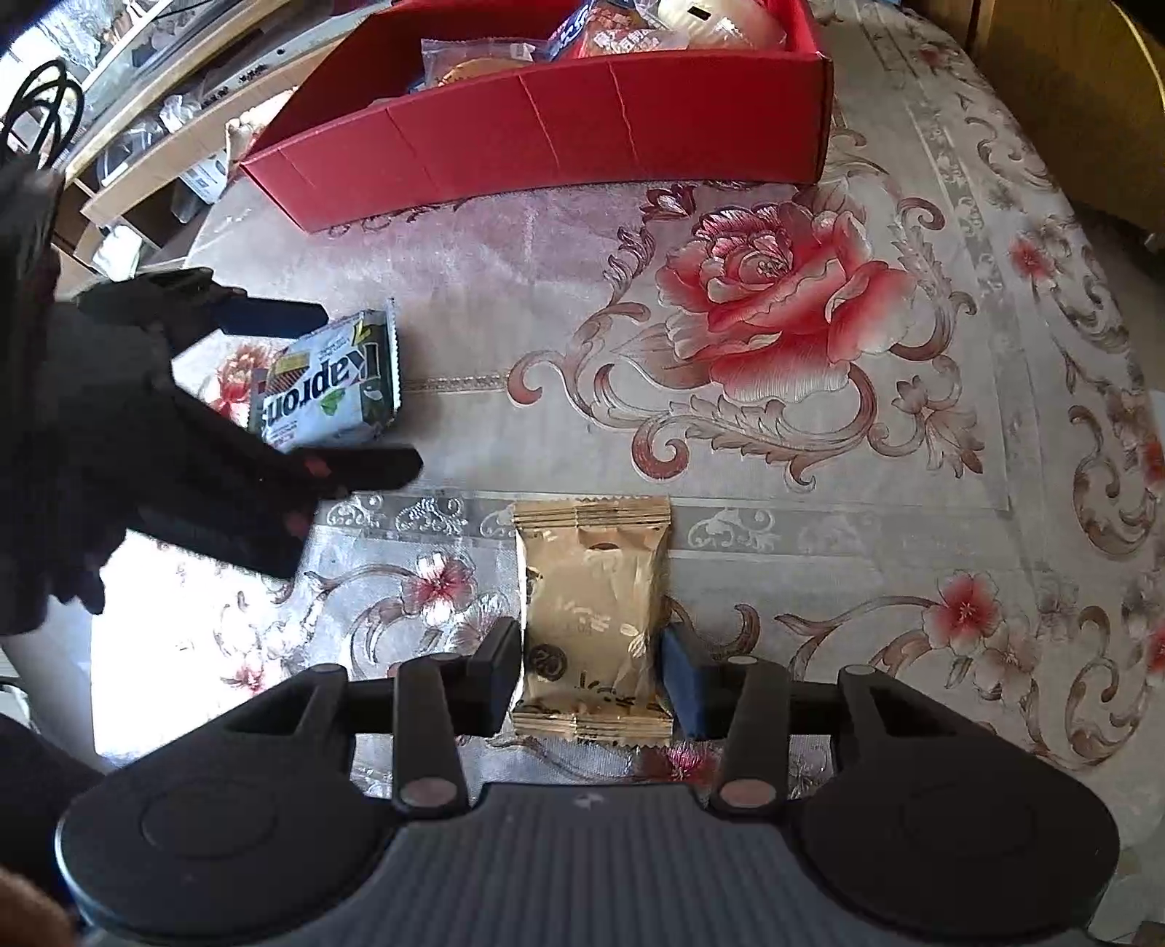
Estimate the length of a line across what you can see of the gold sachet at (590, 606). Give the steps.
True size ≈ 6.6 cm
Endpoints: (590, 499), (592, 739)
Size in the image = sqrt((592 - 590)^2 + (739 - 499)^2) = 240 px
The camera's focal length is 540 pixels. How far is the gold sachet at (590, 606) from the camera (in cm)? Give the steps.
Depth = focal length * true size / size in the image = 540 * 6.6 / 240 = 14.8 cm
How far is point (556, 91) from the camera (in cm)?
16.6
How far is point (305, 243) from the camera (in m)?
0.26
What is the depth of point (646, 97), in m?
0.17
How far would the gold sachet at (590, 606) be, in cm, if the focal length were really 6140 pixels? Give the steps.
Depth = focal length * true size / size in the image = 6140 * 6.6 / 240 = 168.8 cm
